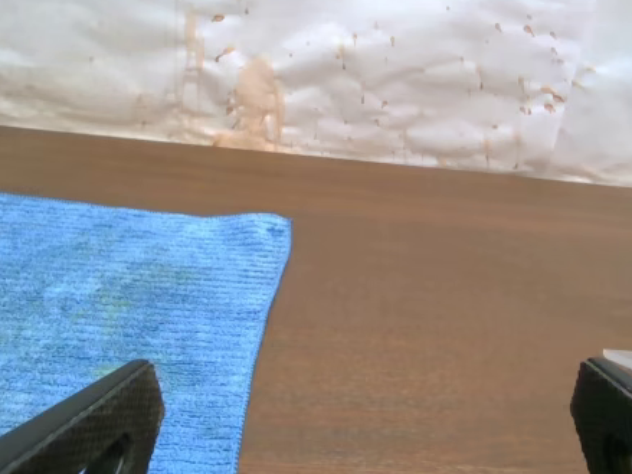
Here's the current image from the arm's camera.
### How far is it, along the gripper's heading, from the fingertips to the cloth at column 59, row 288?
Close to 20.2 centimeters.

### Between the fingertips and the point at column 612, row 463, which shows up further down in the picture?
The point at column 612, row 463 is further down in the picture.

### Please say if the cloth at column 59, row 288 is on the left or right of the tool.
It's left for the cloth at column 59, row 288.

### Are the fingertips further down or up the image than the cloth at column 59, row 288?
In the image, the fingertips appear further down.

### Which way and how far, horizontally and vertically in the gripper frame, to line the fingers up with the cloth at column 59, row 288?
Shift 23.7 centimeters left and 13.0 centimeters down.

